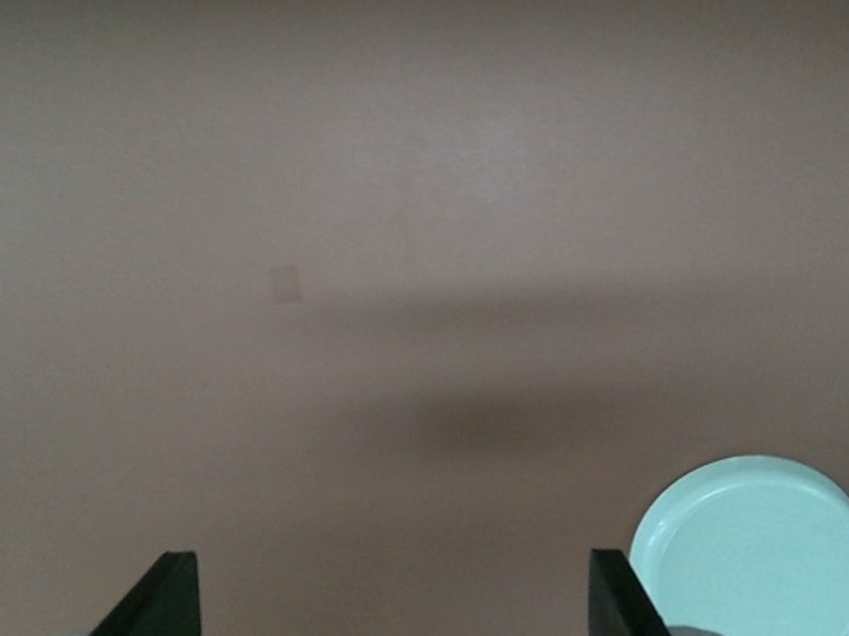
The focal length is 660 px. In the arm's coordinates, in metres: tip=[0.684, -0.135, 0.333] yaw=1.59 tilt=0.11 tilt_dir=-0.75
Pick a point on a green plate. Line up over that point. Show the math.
Green plate: pixel (755, 566)
Where the gripper would land: (456, 323)
Offset right in the picture ≈ 0.225 m
Offset up in the picture ≈ -0.183 m
Picture right, in the arm's axes = (cos(yaw), sin(yaw)) = (cos(1.59), sin(1.59)) = (-0.019, 1.000)
Picture up, in the arm's axes = (-sin(yaw), cos(yaw)) = (-1.000, -0.019)
Move = offset right × picture right + offset up × picture up = 0.225 × (-0.019, 1.000) + (-0.183) × (-1.000, -0.019) = (0.179, 0.228) m
Goal = tip + move = (0.684, -0.135) + (0.179, 0.228) = (0.863, 0.093) m
Distance to move = √(0.179² + 0.228²) = 0.290 m
Lined up to begin with (within 0.02 m)? 0.290 ≥ 0.02, so no
